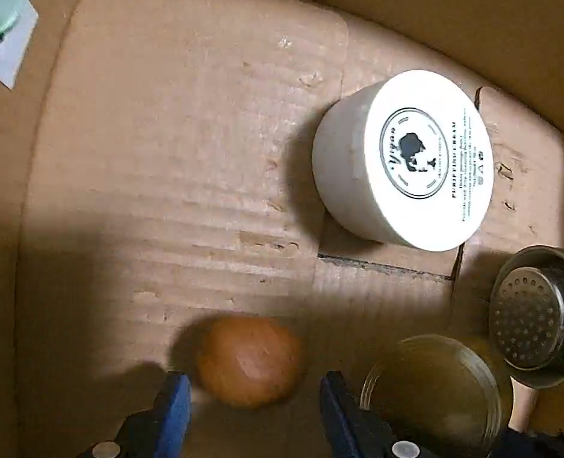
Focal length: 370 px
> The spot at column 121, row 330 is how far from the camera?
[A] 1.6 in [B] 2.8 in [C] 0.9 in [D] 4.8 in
[D]
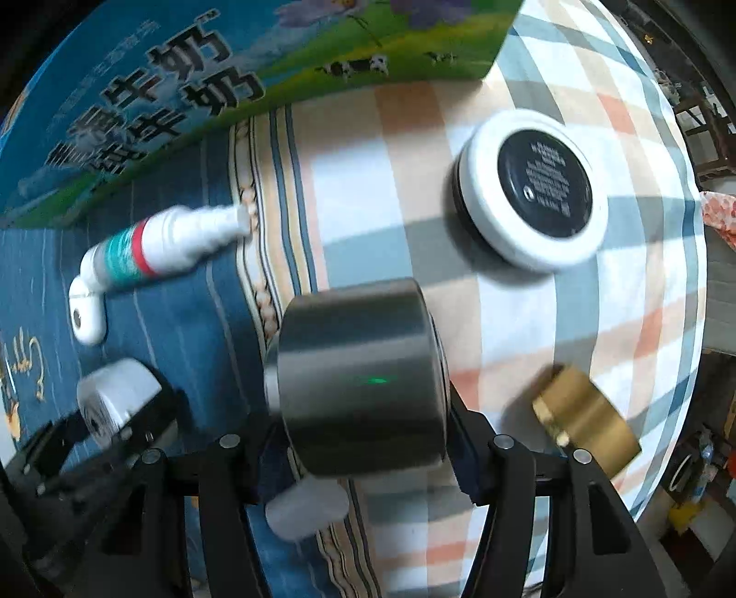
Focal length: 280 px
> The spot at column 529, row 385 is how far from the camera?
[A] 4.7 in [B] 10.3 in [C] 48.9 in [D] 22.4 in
[A]
